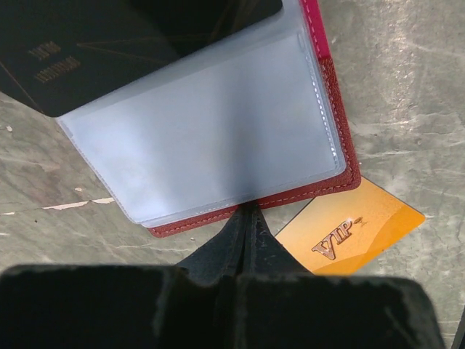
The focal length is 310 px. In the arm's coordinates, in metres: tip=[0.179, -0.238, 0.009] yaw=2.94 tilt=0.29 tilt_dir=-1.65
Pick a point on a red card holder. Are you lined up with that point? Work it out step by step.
Red card holder: at (344, 182)
Going straight down, the gripper lands at: (250, 208)
Gap right in the image ~ 0.041 m
Gap up in the image ~ 0.022 m
Image right, in the arm's axes = (cos(yaw), sin(yaw)) = (cos(2.94), sin(2.94)) = (-0.980, 0.200)
Image up, in the arm's axes = (-sin(yaw), cos(yaw)) = (-0.200, -0.980)
Move = gap right * image right + gap up * image up = 0.041 * (-0.980, 0.200) + 0.022 * (-0.200, -0.980) = (-0.045, -0.013) m
New position = tip + move = (0.179, -0.238) + (-0.045, -0.013) = (0.134, -0.251) m
Length of the move = sqrt((-0.045)**2 + (-0.013)**2) = 0.047 m
Lined up (within 0.02 m)? 0.047 >= 0.02, so no
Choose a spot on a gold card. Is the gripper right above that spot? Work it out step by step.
Gold card: at (352, 222)
Going straight down, the gripper lands at: (250, 208)
Gap right in the image ~ 0.050 m
Gap up in the image ~ -0.007 m
Image right, in the arm's axes = (cos(yaw), sin(yaw)) = (cos(2.94), sin(2.94)) = (-0.980, 0.200)
Image up, in the arm's axes = (-sin(yaw), cos(yaw)) = (-0.200, -0.980)
Move = gap right * image right + gap up * image up = 0.050 * (-0.980, 0.200) + (-0.007) * (-0.200, -0.980) = (-0.048, 0.017) m
New position = tip + move = (0.179, -0.238) + (-0.048, 0.017) = (0.131, -0.221) m
Length of the move = sqrt((-0.048)**2 + 0.017**2) = 0.051 m
Lined up (within 0.02 m)? 0.051 >= 0.02, so no
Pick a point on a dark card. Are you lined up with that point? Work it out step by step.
Dark card: at (57, 51)
Going straight down, the gripper lands at: (250, 208)
Gap right in the image ~ -0.052 m
Gap up in the image ~ 0.078 m
Image right, in the arm's axes = (cos(yaw), sin(yaw)) = (cos(2.94), sin(2.94)) = (-0.980, 0.200)
Image up, in the arm's axes = (-sin(yaw), cos(yaw)) = (-0.200, -0.980)
Move = gap right * image right + gap up * image up = -0.052 * (-0.980, 0.200) + 0.078 * (-0.200, -0.980) = (0.035, -0.087) m
New position = tip + move = (0.179, -0.238) + (0.035, -0.087) = (0.214, -0.325) m
Length of the move = sqrt(0.035**2 + (-0.087)**2) = 0.094 m
Lined up (within 0.02 m)? 0.094 >= 0.02, so no
